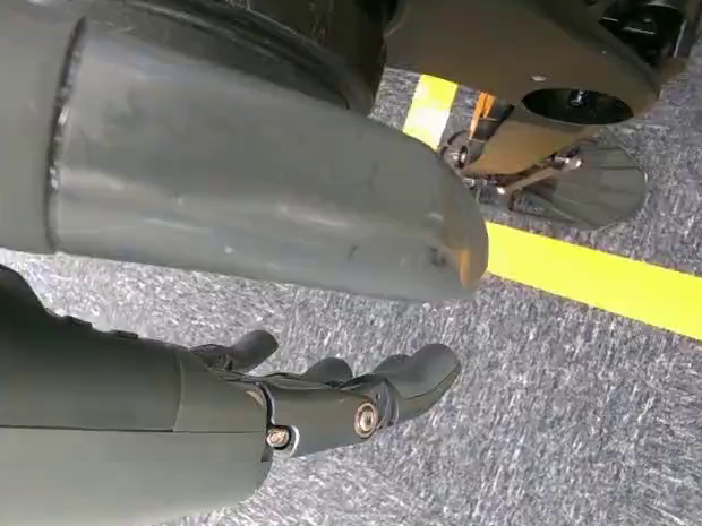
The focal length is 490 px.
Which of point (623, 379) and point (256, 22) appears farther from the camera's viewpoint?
point (623, 379)

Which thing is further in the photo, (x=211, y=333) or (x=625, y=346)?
(x=211, y=333)

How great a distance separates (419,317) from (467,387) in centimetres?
10.9

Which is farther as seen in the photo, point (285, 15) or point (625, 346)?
point (625, 346)

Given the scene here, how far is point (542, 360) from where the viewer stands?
22.88 inches

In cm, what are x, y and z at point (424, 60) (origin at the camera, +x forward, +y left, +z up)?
(20.7, -3.0, 8.5)

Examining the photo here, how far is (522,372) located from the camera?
59.2cm

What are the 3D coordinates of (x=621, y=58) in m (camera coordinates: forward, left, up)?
(0.182, -0.098, 0.075)

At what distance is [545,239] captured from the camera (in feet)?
1.949

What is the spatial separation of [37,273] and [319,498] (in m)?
0.964

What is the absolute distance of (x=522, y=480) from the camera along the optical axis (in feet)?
1.898

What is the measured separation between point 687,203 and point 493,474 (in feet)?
1.220

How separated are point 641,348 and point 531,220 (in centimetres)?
18.4

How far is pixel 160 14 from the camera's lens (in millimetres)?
112

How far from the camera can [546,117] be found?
0.845 feet

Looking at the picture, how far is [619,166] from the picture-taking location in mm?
547

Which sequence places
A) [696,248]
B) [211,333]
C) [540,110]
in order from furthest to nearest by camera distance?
[211,333] > [696,248] > [540,110]

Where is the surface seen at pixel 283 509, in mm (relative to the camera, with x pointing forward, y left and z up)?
(749, 105, -383)

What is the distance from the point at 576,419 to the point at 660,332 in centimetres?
12.9

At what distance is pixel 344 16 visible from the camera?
0.128 meters

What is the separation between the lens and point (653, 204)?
0.537 meters

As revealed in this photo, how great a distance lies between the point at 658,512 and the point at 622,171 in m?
0.357

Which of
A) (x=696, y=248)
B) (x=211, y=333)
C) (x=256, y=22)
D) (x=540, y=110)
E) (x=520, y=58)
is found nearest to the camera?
(x=256, y=22)
